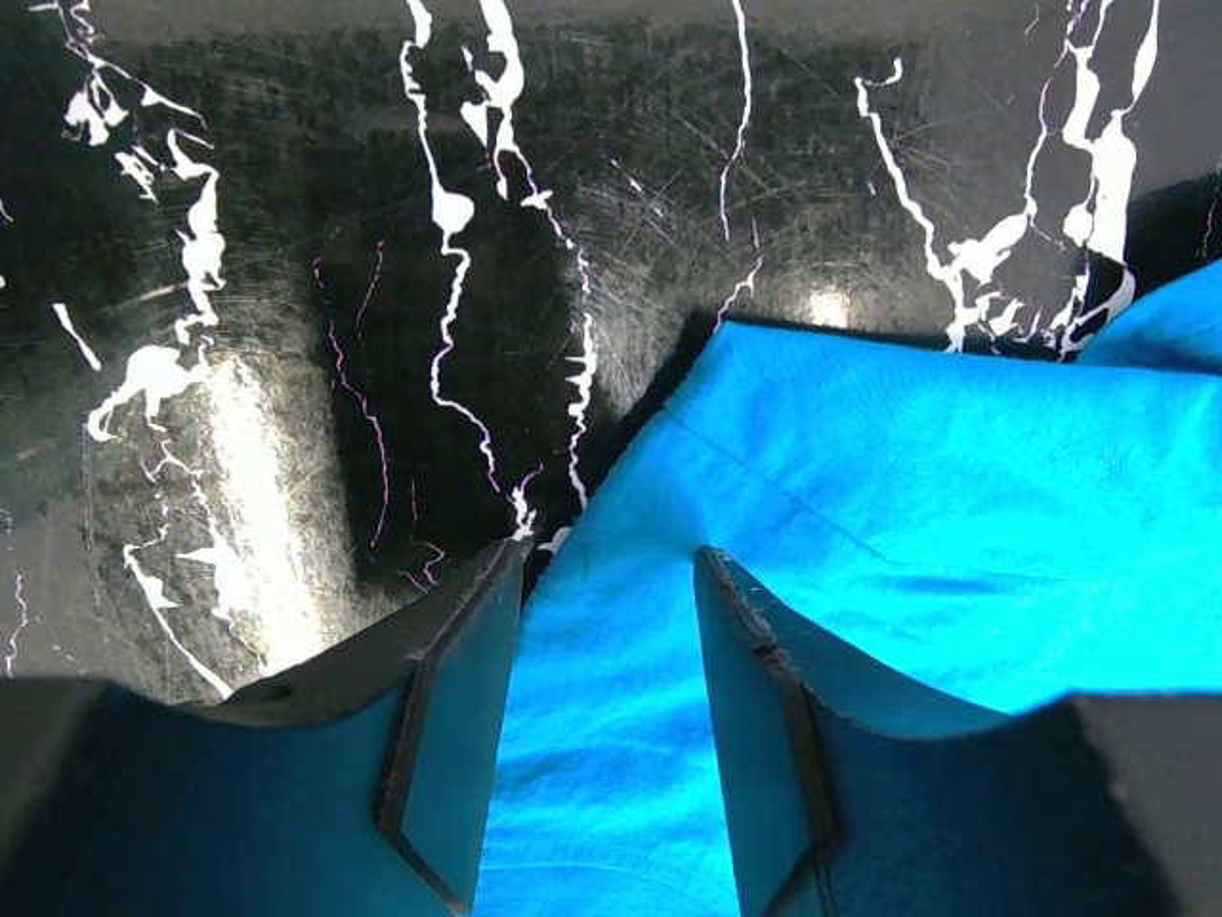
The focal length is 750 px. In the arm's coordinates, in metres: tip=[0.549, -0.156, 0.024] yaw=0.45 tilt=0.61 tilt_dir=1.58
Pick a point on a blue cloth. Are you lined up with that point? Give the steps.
Blue cloth: at (999, 524)
Going straight down, the gripper lands at: (603, 560)
Offset right in the image ≈ 0.083 m
Offset up in the image ≈ 0.006 m
Image right, in the arm's axes = (cos(yaw), sin(yaw)) = (cos(0.45), sin(0.45)) = (0.900, 0.435)
Image up, in the arm's axes = (-sin(yaw), cos(yaw)) = (-0.435, 0.900)
Move = offset right * image right + offset up * image up = 0.083 * (0.900, 0.435) + 0.006 * (-0.435, 0.900) = (0.072, 0.042) m
Target = tip + move = (0.549, -0.156) + (0.072, 0.042) = (0.621, -0.114) m
Length of the move = sqrt(0.072^2 + 0.042^2) = 0.083 m
Lined up (within 0.02 m)? 0.083 >= 0.02, so no
